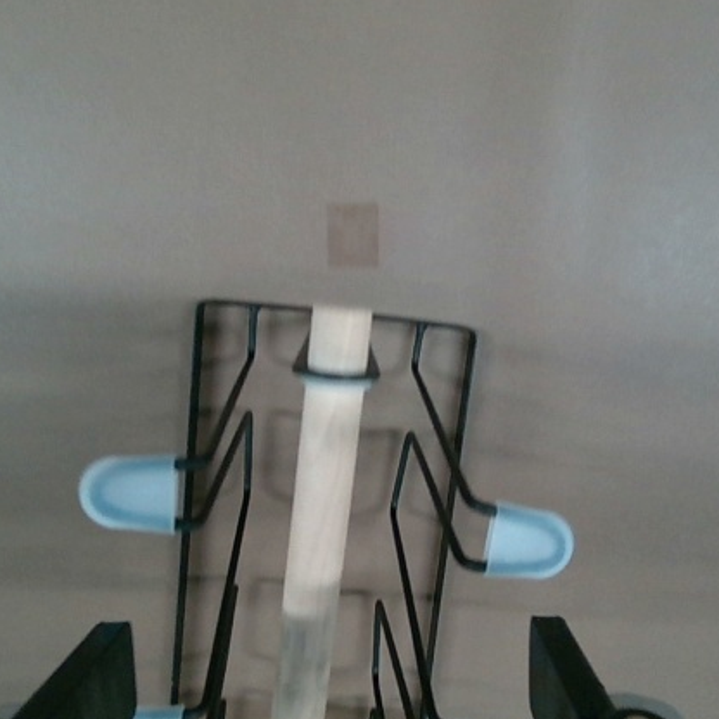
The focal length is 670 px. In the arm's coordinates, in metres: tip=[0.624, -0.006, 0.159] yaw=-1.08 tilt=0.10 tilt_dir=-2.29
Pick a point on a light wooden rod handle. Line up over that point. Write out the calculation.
Light wooden rod handle: at (311, 528)
Where the gripper would land: (338, 558)
Error right in the image ≈ -0.008 m
Error up in the image ≈ 0.011 m
Image right, in the arm's axes = (cos(yaw), sin(yaw)) = (cos(-1.08), sin(-1.08)) = (0.471, -0.882)
Image up, in the arm's axes = (-sin(yaw), cos(yaw)) = (0.882, 0.471)
Move = error right · image right + error up · image up = -0.008 · (0.471, -0.882) + 0.011 · (0.882, 0.471) = (0.006, 0.012) m
Target = tip + move = (0.624, -0.006) + (0.006, 0.012) = (0.630, 0.006) m
Length of the move = √(0.006² + 0.012²) = 0.013 m
Lined up before the move (within 0.02 m)? 0.013 < 0.02, so yes
